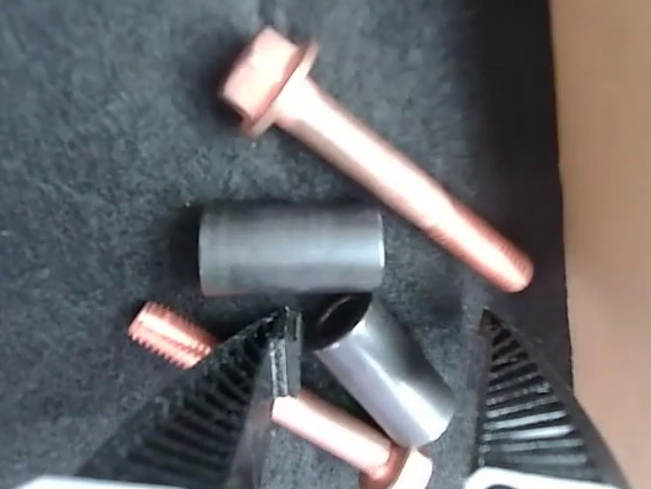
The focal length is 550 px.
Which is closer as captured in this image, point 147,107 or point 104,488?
point 104,488

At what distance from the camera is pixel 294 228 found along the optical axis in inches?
5.06

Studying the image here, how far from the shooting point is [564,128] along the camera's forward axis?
0.15 meters

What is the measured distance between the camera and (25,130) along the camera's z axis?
12.3 cm

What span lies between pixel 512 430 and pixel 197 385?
0.06m

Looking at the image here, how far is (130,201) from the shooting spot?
0.13 metres

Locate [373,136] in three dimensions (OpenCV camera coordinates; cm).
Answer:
(1.2, -2.6, 13.2)

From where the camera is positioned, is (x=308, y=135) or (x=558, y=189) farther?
(x=558, y=189)

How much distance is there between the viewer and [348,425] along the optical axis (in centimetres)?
15.8

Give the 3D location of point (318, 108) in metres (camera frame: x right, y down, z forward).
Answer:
(-0.002, -0.031, 0.124)

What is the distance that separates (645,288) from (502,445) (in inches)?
2.47

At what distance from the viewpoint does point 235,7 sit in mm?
122

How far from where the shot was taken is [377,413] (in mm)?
152

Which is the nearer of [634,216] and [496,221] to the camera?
[634,216]

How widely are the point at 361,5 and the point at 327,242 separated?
55 mm

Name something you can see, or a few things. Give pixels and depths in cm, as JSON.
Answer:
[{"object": "tilted sleeve", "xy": [383, 367], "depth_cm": 14.4}]

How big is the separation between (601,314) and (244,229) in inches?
3.88

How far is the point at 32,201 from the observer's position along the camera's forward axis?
129 mm
